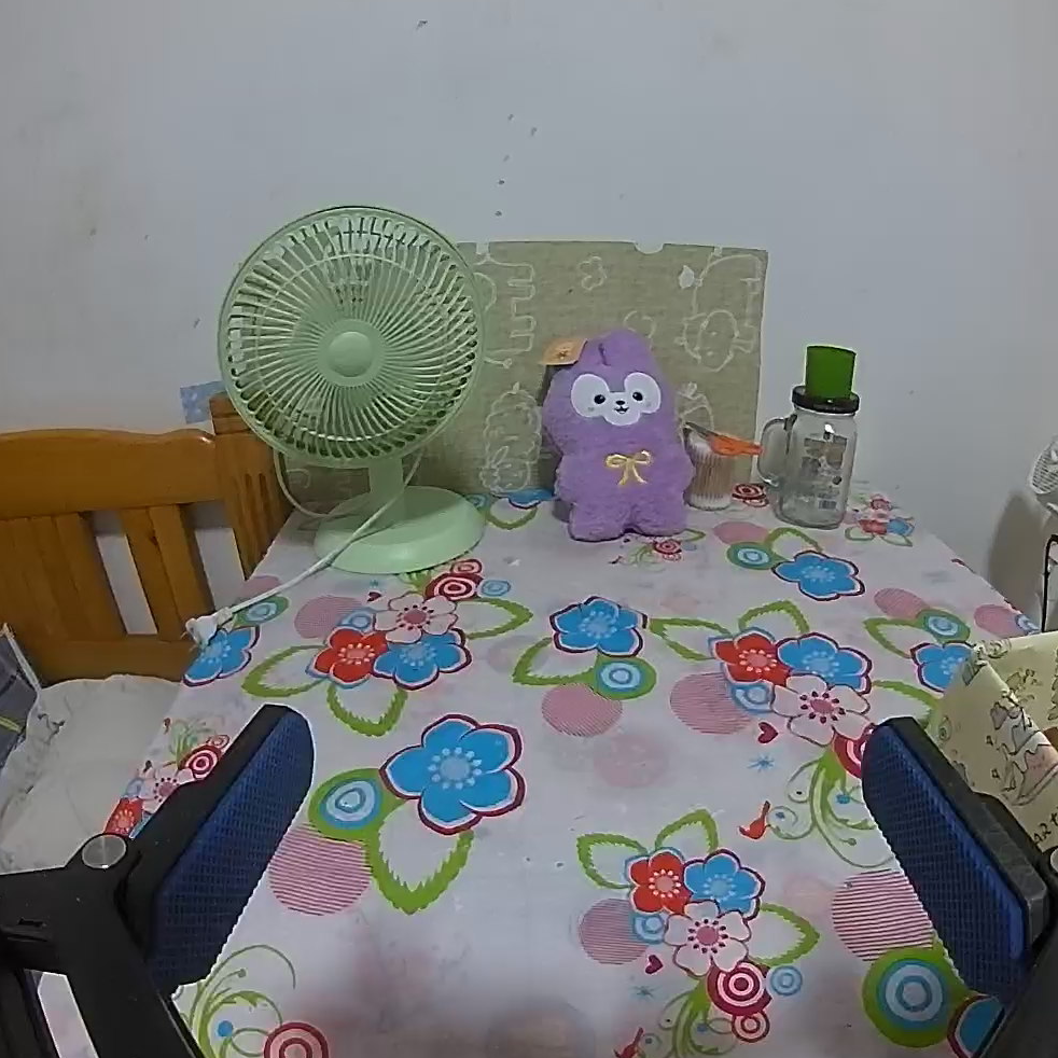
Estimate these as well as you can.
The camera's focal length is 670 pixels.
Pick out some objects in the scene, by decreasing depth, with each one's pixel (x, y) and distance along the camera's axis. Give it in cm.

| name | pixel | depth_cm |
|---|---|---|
| green patterned board | [698, 308] | 71.4 |
| purple plush toy | [625, 463] | 63.4 |
| green desk fan | [349, 336] | 45.5 |

